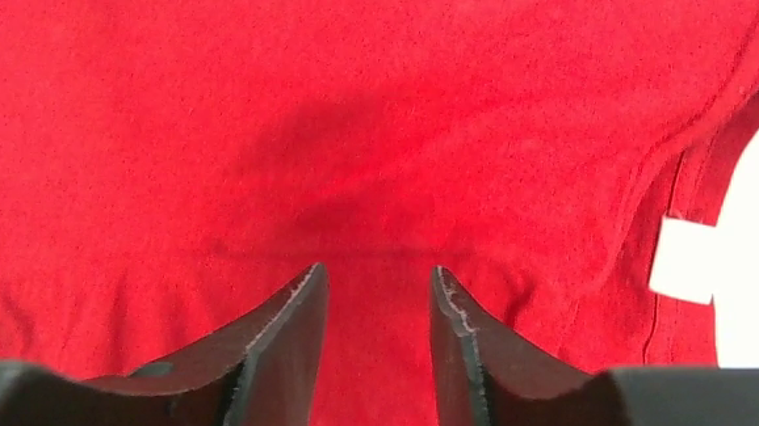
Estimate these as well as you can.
- Tell me which way, left or right, the TCP should go for the small white label @ [684, 264].
= right
- From the camera, how far is the red cloth @ [218, 110], in centimeters? Leave out the unit.
= 16.8
- In this wrist-cam shot, is the red cloth @ [218, 110] on the left or the right side of the fingers?
= left
